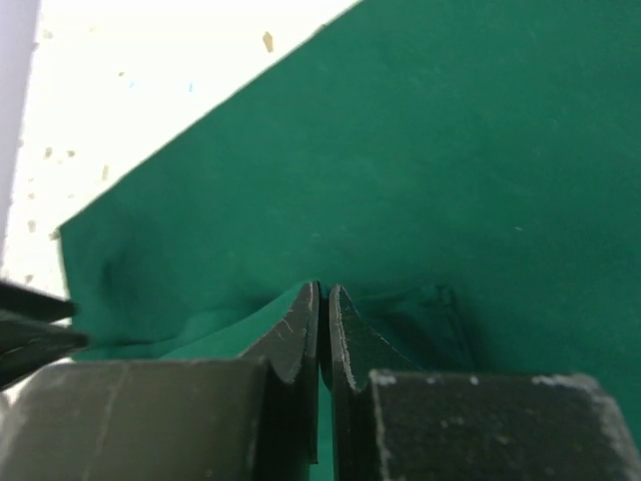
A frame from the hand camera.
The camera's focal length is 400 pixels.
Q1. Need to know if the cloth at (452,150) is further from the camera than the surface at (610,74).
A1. yes

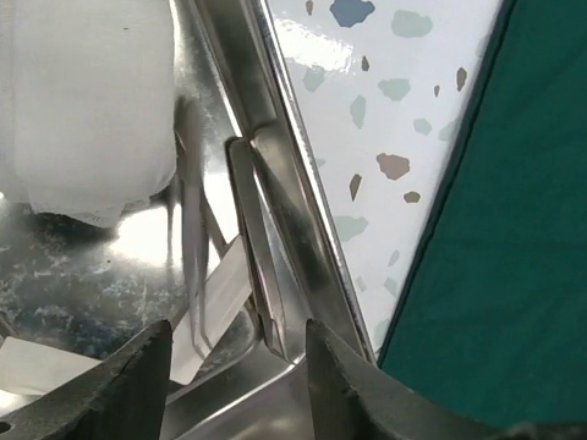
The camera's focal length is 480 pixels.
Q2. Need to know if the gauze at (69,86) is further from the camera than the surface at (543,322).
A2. no

